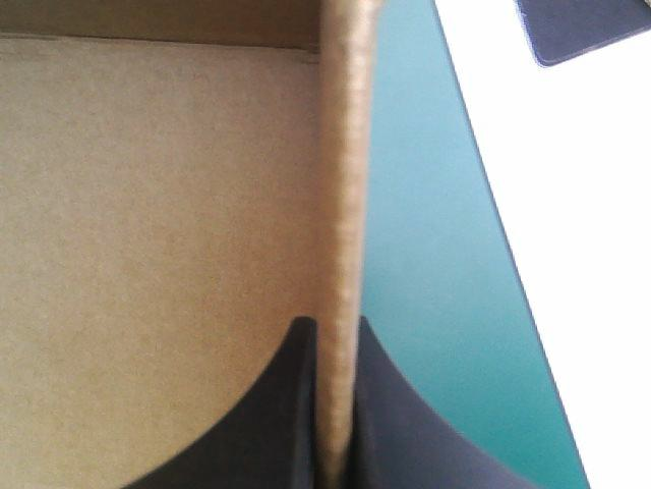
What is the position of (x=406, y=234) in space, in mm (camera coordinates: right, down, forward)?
(40, 7, 243)

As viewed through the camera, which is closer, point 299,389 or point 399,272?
point 299,389

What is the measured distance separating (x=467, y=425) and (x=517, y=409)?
0.086ft

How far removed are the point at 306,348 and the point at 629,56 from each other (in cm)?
38.9

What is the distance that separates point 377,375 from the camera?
91mm

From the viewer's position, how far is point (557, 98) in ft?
1.242

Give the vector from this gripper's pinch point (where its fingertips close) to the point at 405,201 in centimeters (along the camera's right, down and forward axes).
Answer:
(3.8, -4.2, 12.1)

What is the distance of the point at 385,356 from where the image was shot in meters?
0.100

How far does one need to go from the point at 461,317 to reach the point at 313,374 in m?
0.169

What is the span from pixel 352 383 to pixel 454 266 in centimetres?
16.8

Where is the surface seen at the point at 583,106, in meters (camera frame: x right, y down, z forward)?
(0.192, -0.085, 0.375)

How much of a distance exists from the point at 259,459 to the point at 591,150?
0.377 m

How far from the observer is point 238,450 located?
6.7 cm

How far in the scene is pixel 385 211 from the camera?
0.796ft

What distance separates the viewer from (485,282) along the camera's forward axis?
247 mm

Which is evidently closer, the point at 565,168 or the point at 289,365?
the point at 289,365

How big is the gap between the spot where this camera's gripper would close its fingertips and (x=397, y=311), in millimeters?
125

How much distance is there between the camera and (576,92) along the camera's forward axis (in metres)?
0.378

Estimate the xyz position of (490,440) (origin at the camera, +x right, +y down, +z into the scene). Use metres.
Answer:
(0.081, 0.107, 0.248)

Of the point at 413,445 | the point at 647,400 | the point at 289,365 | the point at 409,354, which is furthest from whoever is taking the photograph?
the point at 647,400

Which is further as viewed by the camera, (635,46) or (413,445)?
(635,46)

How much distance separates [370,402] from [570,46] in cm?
38.0

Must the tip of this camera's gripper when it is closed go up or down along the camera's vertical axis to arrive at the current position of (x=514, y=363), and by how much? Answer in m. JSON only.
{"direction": "down", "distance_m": 0.038}

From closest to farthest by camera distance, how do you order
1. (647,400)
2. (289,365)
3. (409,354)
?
(289,365), (409,354), (647,400)

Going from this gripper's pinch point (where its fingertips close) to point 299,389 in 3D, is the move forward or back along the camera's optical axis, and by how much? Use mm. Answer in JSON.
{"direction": "back", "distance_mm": 37}

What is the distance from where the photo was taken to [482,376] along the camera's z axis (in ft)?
0.810

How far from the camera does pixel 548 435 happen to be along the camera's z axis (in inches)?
9.91
